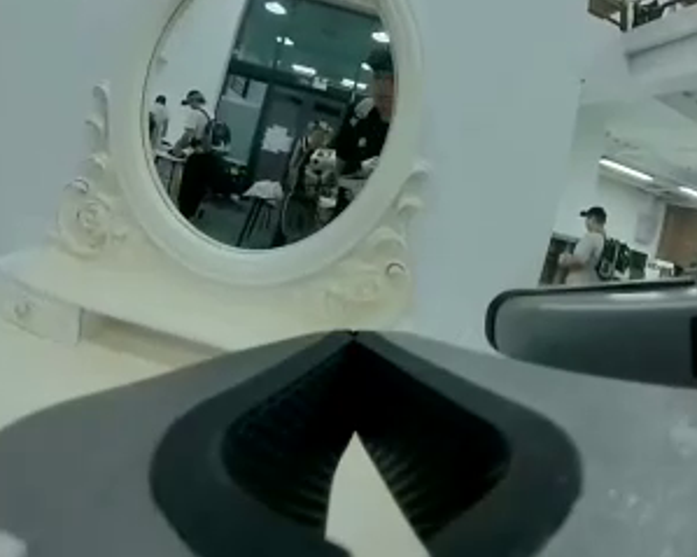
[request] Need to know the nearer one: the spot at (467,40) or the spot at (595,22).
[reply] The spot at (467,40).
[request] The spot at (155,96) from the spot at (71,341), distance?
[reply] 0.44 m.
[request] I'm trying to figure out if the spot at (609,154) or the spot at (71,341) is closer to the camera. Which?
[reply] The spot at (71,341).
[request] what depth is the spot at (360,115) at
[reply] 0.60 m.
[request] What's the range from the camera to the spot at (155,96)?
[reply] 0.53 m.
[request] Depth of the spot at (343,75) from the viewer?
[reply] 0.57 m.
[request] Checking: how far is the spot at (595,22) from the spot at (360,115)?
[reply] 2.84 m.
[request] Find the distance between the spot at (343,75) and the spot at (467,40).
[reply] 0.26 m.
